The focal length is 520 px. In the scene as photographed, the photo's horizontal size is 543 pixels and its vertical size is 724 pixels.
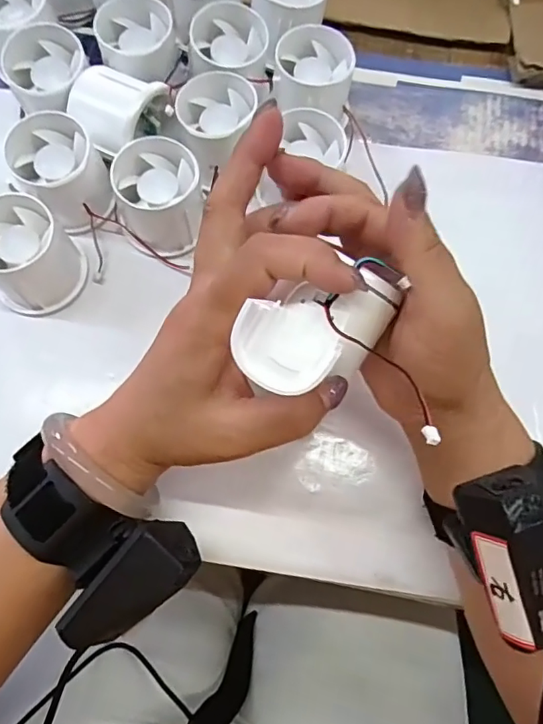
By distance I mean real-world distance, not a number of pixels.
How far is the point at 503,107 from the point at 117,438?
1.168 feet

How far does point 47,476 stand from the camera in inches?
9.37

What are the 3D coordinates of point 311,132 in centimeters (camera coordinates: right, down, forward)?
(2.5, -14.4, 32.7)

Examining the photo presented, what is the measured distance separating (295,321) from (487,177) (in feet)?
0.773

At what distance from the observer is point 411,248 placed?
0.663 ft

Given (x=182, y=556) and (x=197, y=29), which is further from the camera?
(x=197, y=29)

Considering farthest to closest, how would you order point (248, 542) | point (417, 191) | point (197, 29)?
point (197, 29), point (248, 542), point (417, 191)

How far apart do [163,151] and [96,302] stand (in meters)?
0.103

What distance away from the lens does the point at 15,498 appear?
0.785 ft

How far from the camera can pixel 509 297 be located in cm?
34.9

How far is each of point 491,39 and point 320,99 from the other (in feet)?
0.518

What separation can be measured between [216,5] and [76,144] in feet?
0.429

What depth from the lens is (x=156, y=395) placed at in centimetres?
22.9

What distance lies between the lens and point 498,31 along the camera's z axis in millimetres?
393

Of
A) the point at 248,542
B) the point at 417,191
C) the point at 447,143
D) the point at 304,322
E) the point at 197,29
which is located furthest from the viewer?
the point at 447,143

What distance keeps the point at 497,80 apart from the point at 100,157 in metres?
0.291

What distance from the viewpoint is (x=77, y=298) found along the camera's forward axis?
33.5 cm

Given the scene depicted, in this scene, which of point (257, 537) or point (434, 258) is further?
point (257, 537)

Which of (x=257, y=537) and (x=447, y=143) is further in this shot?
(x=447, y=143)

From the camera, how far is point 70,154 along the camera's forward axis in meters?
0.322

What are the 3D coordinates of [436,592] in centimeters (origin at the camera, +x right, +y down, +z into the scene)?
(8.9, 12.5, 28.3)

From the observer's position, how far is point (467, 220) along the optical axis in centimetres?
36.4

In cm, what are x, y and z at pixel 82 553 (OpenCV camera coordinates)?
(-8.9, 9.0, 24.6)
